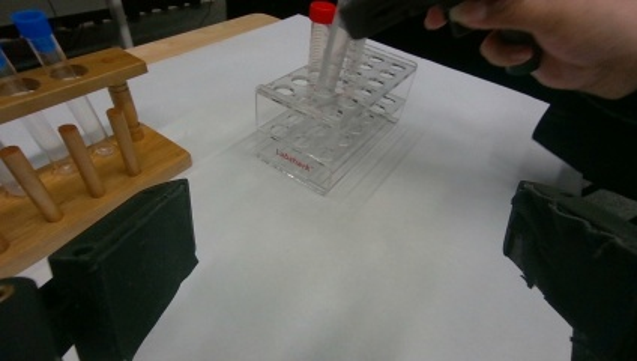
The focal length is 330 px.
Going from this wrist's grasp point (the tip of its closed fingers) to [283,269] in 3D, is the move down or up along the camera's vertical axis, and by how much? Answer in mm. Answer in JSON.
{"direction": "down", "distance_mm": 54}

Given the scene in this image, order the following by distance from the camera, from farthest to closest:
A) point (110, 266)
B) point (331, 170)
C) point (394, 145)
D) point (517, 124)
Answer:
point (517, 124) > point (394, 145) > point (331, 170) > point (110, 266)

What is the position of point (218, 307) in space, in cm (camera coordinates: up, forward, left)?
(-7.9, 20.3, 6.2)

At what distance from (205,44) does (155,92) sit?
19.3cm

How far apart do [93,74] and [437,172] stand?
0.297m

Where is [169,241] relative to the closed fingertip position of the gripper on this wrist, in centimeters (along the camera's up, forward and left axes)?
(-0.7, -3.8, 4.4)

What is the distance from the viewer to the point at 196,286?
8.28 inches

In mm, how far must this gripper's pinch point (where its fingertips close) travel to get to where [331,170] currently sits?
154

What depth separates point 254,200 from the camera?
0.270m

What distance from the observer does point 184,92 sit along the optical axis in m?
0.375

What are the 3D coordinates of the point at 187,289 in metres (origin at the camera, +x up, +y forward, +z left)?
(-0.069, 0.208, 0.084)

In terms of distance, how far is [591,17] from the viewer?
0.176 metres

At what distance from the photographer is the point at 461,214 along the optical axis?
28.4 cm

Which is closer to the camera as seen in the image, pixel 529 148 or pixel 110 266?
pixel 110 266

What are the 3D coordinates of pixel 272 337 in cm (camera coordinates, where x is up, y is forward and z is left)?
(-9.3, 19.3, 2.7)

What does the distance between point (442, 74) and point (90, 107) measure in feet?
1.487

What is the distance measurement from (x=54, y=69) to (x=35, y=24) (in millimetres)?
30

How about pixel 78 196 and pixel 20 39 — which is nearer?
pixel 78 196

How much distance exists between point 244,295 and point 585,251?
18.7cm

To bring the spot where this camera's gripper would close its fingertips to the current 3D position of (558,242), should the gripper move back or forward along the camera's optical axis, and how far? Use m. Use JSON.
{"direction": "back", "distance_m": 0.042}

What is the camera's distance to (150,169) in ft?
0.854

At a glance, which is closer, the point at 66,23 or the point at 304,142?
the point at 304,142

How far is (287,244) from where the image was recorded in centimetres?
24.2

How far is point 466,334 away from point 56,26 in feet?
7.651

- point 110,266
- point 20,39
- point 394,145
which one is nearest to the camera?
point 110,266

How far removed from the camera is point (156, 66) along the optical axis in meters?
0.412

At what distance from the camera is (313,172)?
0.277m
